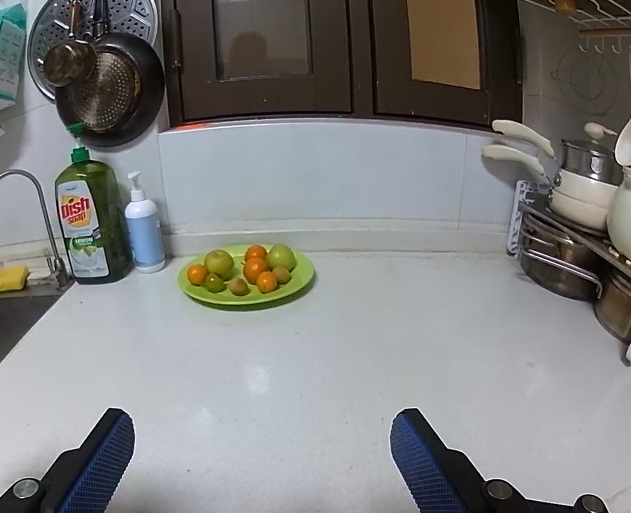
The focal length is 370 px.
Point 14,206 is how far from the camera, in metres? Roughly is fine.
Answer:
0.63m or so.
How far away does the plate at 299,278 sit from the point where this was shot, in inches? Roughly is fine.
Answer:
I'd say 23in.
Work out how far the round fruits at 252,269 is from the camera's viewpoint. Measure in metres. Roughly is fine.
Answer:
I'd estimate 0.57m.
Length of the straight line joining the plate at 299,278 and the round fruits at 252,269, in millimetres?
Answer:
Estimated: 75mm.
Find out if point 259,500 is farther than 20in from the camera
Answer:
No.
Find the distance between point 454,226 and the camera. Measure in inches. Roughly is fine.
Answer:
Around 29in.
